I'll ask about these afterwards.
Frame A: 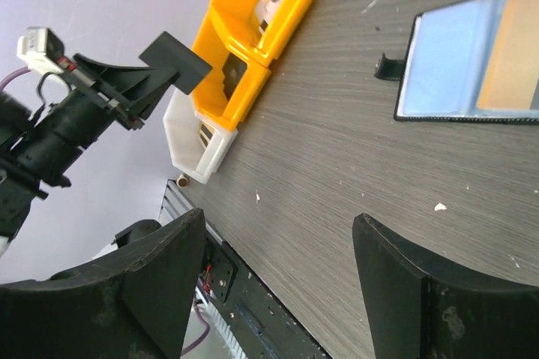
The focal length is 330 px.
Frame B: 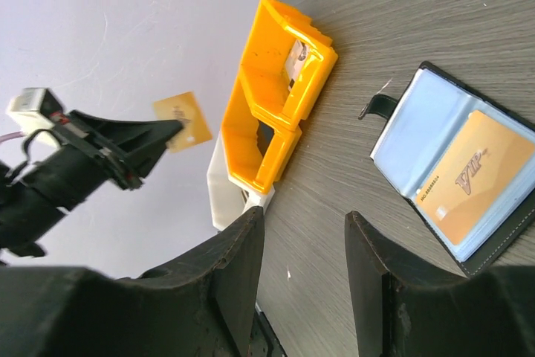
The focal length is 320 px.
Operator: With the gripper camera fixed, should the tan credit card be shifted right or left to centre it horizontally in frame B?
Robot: left
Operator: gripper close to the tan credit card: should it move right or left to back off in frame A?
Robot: left
